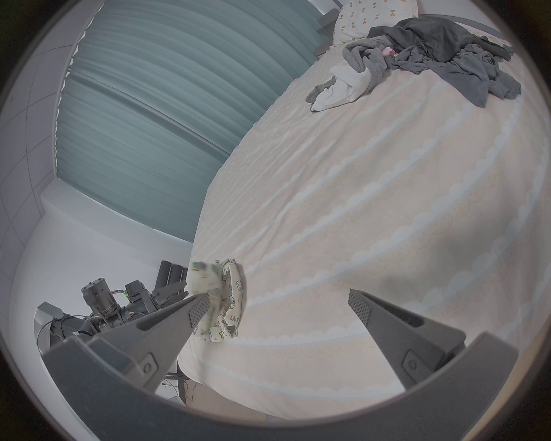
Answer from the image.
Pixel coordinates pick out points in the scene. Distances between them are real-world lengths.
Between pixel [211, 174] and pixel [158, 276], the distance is 1.58 metres.
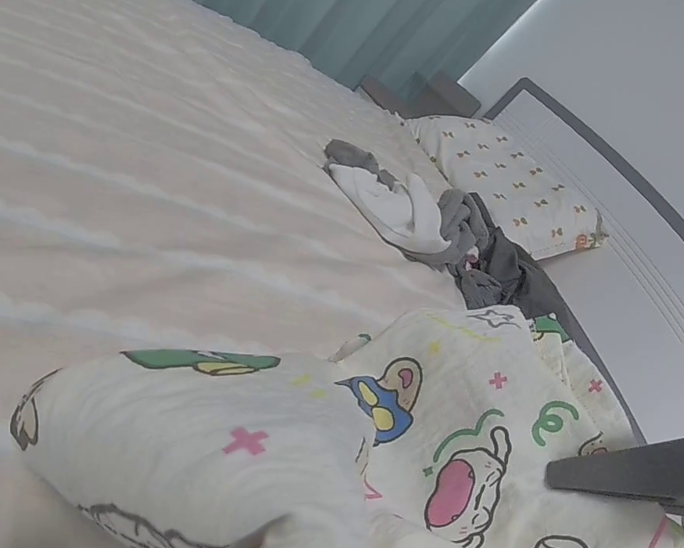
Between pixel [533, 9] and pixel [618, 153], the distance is 0.87 metres.
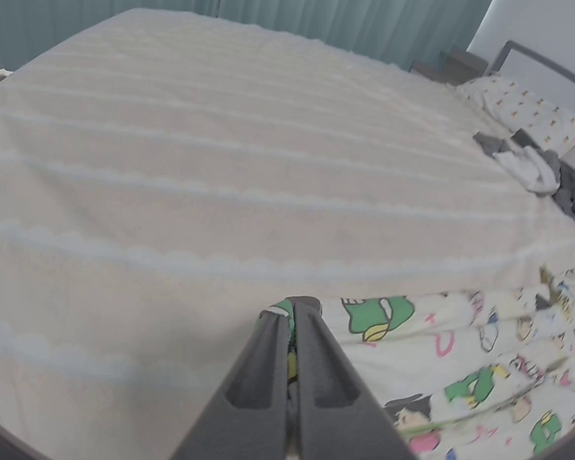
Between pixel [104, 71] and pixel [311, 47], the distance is 0.72 metres.
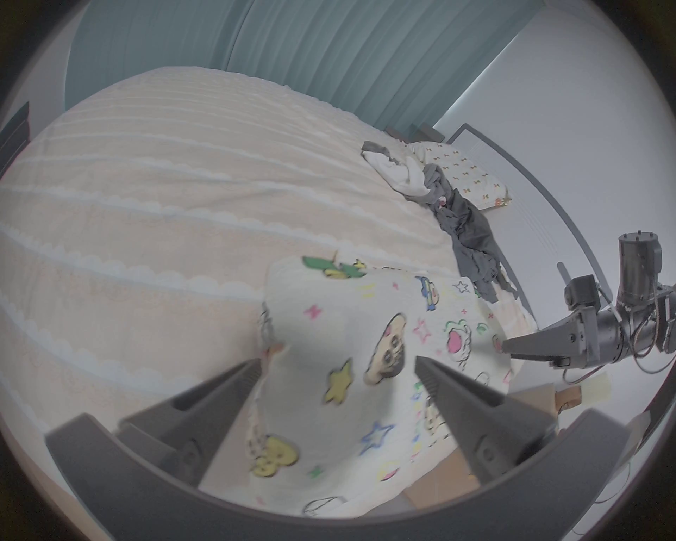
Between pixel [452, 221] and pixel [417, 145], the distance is 0.88 metres.
